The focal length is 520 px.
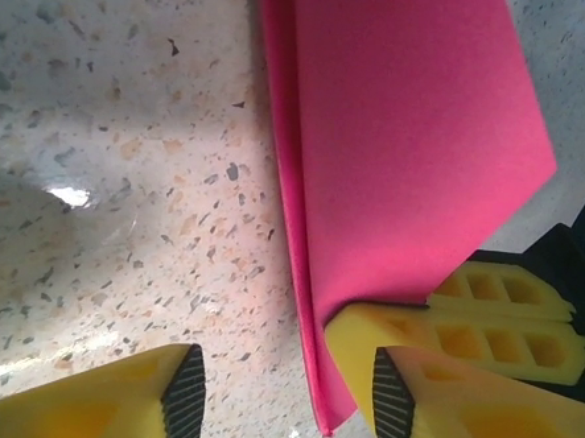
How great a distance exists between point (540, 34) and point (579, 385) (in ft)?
0.48

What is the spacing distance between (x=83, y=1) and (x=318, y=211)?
69 mm

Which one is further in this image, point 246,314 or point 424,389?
point 246,314

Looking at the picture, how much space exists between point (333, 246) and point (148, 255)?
4.4cm

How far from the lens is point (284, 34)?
0.10 m

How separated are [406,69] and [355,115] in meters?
0.01

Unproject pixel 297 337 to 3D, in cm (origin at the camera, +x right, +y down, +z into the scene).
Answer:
(0.2, 4.2, 18.6)

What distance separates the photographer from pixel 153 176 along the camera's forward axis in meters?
0.10

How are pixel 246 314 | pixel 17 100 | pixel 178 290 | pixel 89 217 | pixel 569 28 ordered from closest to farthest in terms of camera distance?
pixel 17 100
pixel 89 217
pixel 178 290
pixel 246 314
pixel 569 28

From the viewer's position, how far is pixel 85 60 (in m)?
0.07

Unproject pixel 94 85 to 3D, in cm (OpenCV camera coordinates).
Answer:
(-3.1, -2.1, 7.8)

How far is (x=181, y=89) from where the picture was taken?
9.0 cm

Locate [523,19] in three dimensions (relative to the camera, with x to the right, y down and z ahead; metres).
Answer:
(0.086, -0.074, 0.186)

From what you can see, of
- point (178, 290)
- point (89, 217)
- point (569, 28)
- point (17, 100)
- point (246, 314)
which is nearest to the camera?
point (17, 100)

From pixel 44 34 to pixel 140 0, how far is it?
16 millimetres

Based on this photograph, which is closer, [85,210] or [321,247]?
[85,210]

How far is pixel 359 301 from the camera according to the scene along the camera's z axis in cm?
13.8

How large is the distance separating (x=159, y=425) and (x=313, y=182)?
0.06m

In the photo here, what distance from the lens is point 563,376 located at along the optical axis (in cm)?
12.8

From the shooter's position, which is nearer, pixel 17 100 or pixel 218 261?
pixel 17 100

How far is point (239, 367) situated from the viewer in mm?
165

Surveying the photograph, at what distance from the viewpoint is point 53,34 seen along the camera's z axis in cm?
6.9

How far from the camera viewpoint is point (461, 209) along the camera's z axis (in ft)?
0.39
